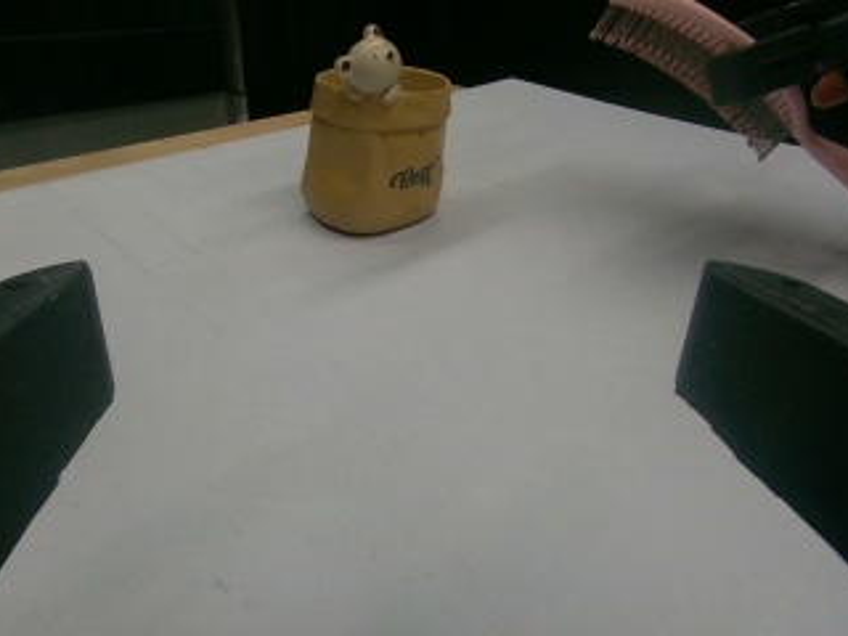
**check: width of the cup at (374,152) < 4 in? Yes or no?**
yes

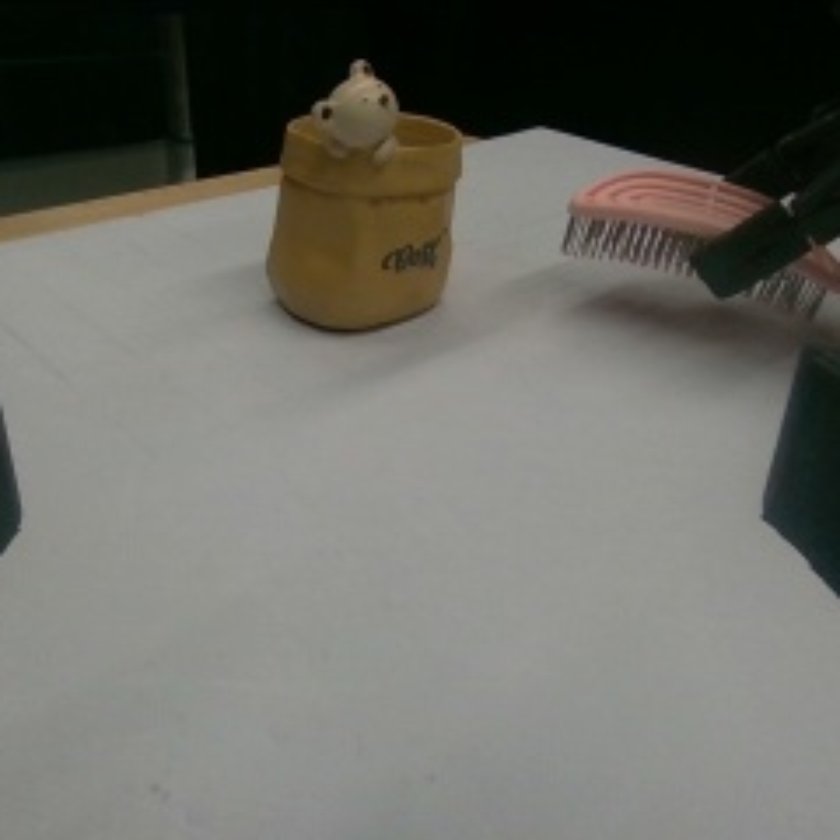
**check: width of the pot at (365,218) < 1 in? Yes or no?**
no

